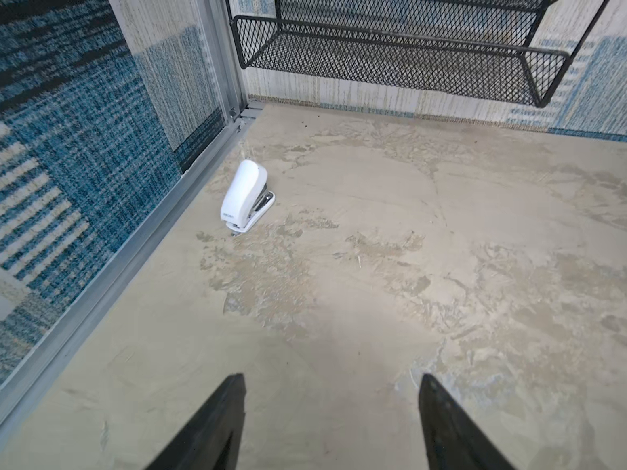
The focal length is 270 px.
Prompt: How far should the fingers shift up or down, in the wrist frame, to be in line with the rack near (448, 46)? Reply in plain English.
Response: A correction of 13.2 centimetres up.

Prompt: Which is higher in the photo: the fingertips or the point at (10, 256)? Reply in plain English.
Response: In the photo, the point at (10, 256) appears higher than the fingertips.

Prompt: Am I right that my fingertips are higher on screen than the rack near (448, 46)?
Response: No.

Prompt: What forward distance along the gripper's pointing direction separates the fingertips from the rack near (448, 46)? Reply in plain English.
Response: About 33.5 centimetres along the axis.

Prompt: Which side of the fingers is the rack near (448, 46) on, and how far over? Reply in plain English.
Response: From here, 14.4 centimetres right.

